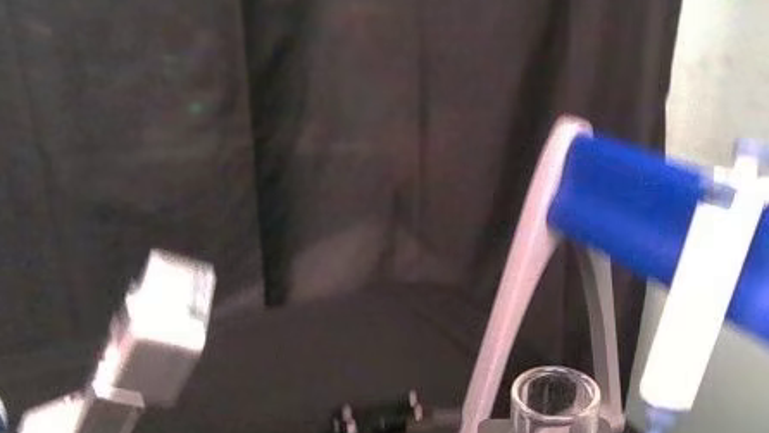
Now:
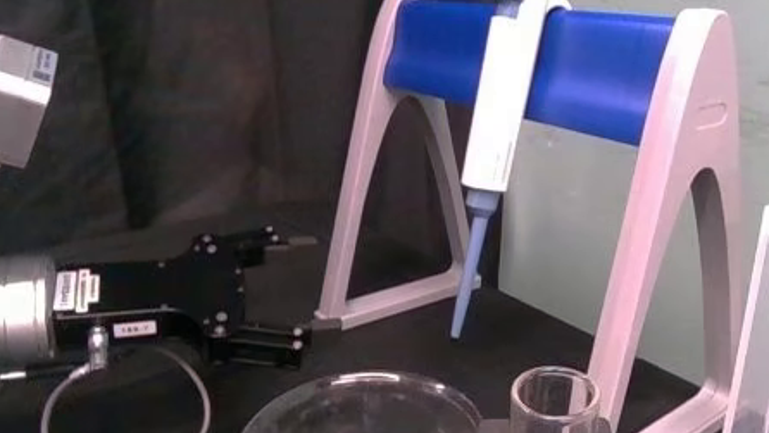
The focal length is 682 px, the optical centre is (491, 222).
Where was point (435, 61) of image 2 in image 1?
[612, 216]
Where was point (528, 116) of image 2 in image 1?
[730, 316]
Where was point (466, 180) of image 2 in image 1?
[647, 392]
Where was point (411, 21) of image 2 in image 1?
[584, 162]
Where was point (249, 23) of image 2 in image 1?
[400, 104]
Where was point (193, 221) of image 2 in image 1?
[328, 299]
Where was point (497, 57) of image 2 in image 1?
[700, 253]
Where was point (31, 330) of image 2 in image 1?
out of view
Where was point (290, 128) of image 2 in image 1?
[430, 209]
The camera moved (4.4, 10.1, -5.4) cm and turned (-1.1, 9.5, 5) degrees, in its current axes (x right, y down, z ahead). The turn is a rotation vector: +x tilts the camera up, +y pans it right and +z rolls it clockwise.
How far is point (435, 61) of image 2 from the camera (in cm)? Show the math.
Match in image 1: (612, 216)
Lens distortion: small
Corrected for the turn = (612, 216) rotated by (1.1, -9.5, -5) degrees = (496, 198)
Disparity in y = 198 - 61 = 137 px
Pixels from centre = 198 - 222 = -24 px
Depth = (focal length * move down - pixels from centre * move ahead) / disparity = (682 * 10.1 - (-24) * (-5.4)) / 137 = (6888.2 - 129.6) / 137 = 6758.6 / 137 = 49.3 cm
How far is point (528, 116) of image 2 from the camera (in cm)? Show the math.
Match in image 1: (730, 316)
Lens distortion: small
Corrected for the turn = (730, 316) rotated by (1.1, -9.5, -5) degrees = (615, 284)
Disparity in y = 284 - 116 = 168 px
Pixels from centre = 284 - 222 = 62 px
Depth = (focal length * move down - pixels from centre * move ahead) / disparity = (682 * 10.1 - 62 * (-5.4)) / 168 = (6888.2 - (-334.8)) / 168 = 7223 / 168 = 43.0 cm
